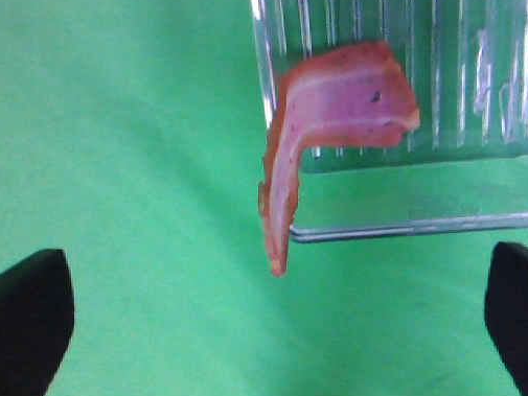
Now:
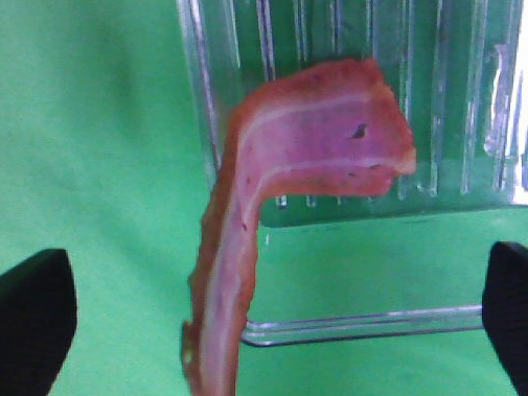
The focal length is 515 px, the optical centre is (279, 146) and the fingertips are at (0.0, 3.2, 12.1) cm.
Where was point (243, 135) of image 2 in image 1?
[289, 95]
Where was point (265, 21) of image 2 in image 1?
[304, 16]
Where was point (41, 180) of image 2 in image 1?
[136, 133]
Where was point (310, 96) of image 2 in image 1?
[338, 69]
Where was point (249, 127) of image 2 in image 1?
[293, 91]
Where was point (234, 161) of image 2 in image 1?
[283, 113]
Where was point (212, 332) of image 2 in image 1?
[273, 210]
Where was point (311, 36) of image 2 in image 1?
[338, 26]
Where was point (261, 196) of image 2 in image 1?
[302, 144]
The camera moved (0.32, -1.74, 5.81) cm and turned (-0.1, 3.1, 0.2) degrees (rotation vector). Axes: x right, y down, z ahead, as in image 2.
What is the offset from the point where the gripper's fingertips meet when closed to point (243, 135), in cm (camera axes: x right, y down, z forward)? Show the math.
In image 1: (289, 95)
Lens distortion: small
Without the rotation = (289, 95) rotated by (0.1, -3.1, -0.2) degrees = (261, 94)
Disparity in y = 94 − 135 = -41 px
Pixels from centre = 94 − 146 = -52 px
Depth = (focal length × move down − pixels from centre × move ahead) / disparity = (515 × (-1.74) − (-52) × 5.81) / (-41) = (-896.1 − (-302.12)) / (-41) = -593.98 / (-41) = 14.5 cm
Right of the camera = (x − centre x) × depth / focal length = (243 − 279) × 14.5 / 515 = -1.0 cm
Down from the camera = (y − centre y) × depth / focal length = (135 − 146) × 14.5 / 515 = -0.3 cm
From the fingertips = (right, down, depth) − fingertips = (-1.0, -0.3, 14.5) − (0.0, 3.2, 12.1) = (-1.0, -3.5, 2.4) cm
Between the fingers? no
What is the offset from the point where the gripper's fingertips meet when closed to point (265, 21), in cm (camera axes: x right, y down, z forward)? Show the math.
In image 1: (304, 16)
Lens distortion: small
Without the rotation = (304, 16) rotated by (0.1, -3.1, -0.2) degrees = (276, 15)
Disparity in x = 276 − 265 = 11 px
Pixels from centre = 276 − 279 = -3 px
Depth = (focal length × move right − pixels from centre × move ahead) / disparity = (515 × 0.32 − (-3) × 5.81) / 11 = (164.8 − (-17.43)) / 11 = 182.23 / 11 = 16.6 cm
Right of the camera = (x − centre x) × depth / focal length = (265 − 279) × 16.6 / 515 = -0.5 cm
Down from the camera = (y − centre y) × depth / focal length = (21 − 146) × 16.6 / 515 = -4.0 cm
From the fingertips = (right, down, depth) − fingertips = (-0.5, -4.0, 16.6) − (0.0, 3.2, 12.1) = (-0.5, -7.2, 4.5) cm
Between the fingers? no
